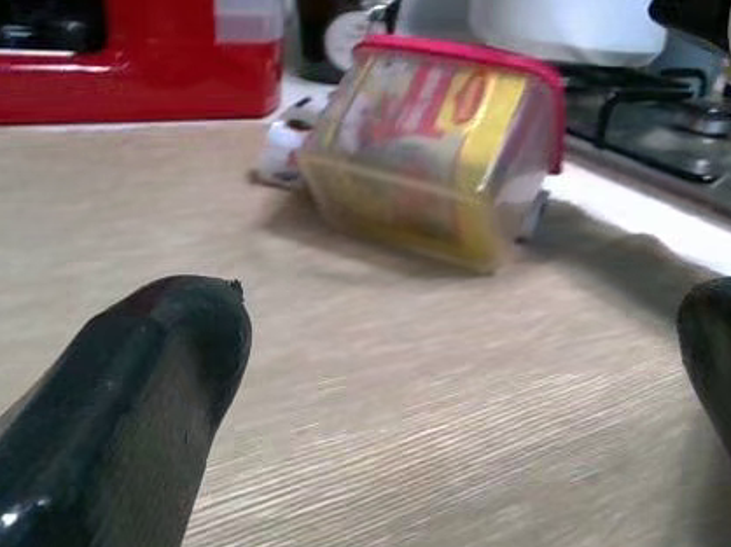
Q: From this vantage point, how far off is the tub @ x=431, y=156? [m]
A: Around 0.258 m
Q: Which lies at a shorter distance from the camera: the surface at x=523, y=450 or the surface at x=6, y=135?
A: The surface at x=523, y=450
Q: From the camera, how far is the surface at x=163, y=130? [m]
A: Around 0.437 m
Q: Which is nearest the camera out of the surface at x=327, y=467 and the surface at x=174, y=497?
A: The surface at x=174, y=497
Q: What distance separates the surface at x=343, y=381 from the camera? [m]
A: Around 0.201 m
